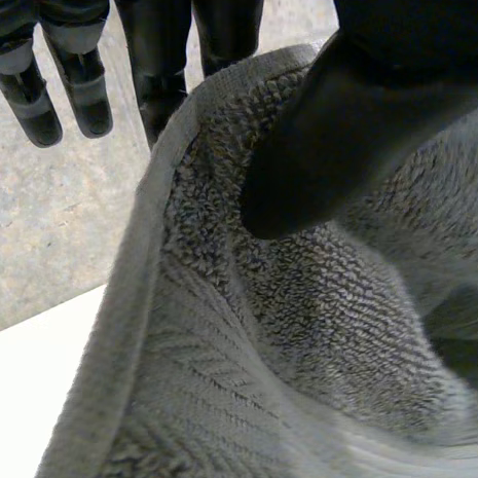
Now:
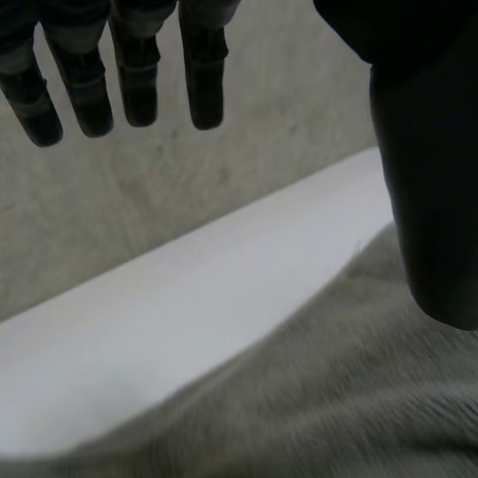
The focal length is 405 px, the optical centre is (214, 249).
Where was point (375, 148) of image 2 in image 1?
hidden
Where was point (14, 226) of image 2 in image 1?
[78, 222]
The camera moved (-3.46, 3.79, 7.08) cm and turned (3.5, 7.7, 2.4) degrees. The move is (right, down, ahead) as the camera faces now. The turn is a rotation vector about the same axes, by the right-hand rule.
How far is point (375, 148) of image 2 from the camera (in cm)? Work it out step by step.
Same point in image 1: hidden, so can't triangulate
Depth by eye ≈ 96.2 cm
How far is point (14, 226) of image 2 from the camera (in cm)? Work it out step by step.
Same point in image 1: (78, 222)
Lens distortion: small
Corrected for the turn = (78, 222) rotated by (-3.5, -7.7, -2.4) degrees = (14, 253)
Shift in y = 253 - 226 = 27 px
Pixels from centre = 253 - 249 = 4 px
Depth = (focal length * move down - pixels from centre * move ahead) / shift = (405 * 3.79 - 4 * 7.08) / 27 = (1534.95 - 28.32) / 27 = 1506.63 / 27 = 55.8 cm
